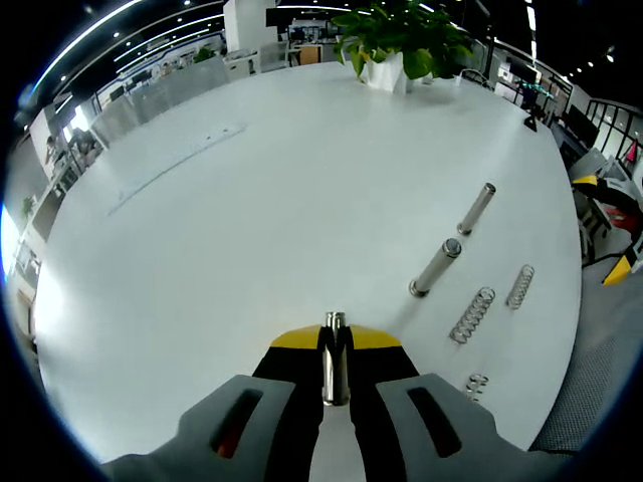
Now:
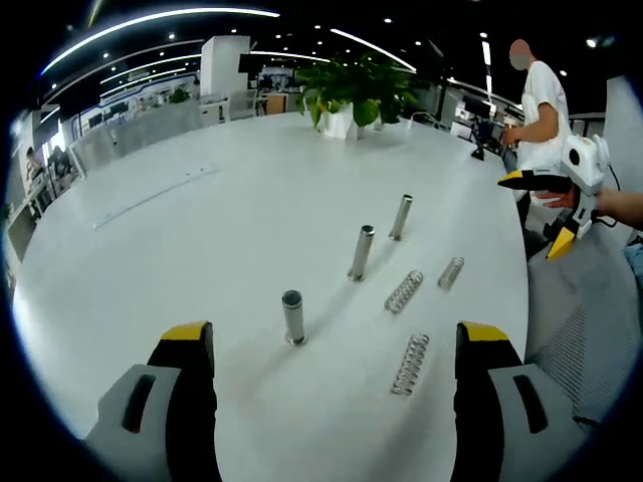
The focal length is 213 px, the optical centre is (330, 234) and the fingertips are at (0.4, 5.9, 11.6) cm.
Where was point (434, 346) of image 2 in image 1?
[491, 388]
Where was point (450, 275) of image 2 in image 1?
[520, 292]
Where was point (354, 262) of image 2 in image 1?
[421, 276]
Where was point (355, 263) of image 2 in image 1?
[422, 277]
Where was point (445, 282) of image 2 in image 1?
[514, 301]
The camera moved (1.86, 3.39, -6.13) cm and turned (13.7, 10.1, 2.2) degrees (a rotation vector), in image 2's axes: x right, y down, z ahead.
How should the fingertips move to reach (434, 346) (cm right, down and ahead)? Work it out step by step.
Same point in image 1: (491, 388)
Lens distortion: too large to triangulate
Depth ≈ 14.8 cm
Right of the camera ≈ 9.0 cm
Down from the camera ≈ 9.7 cm
Offset = (right, down, depth) - fingertips = (9.0, 9.7, 14.8) - (0.4, 5.9, 11.6) = (8.6, 3.8, 3.2) cm
Between the fingers? no
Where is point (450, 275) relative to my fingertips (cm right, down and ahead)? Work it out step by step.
Same point in image 1: (520, 292)
Lens distortion: too large to triangulate
Depth ≈ 20.3 cm
Right of the camera ≈ 13.2 cm
Down from the camera ≈ 4.5 cm
Offset = (right, down, depth) - fingertips = (13.2, 4.5, 20.3) - (0.4, 5.9, 11.6) = (12.8, -1.4, 8.7) cm
Between the fingers? no
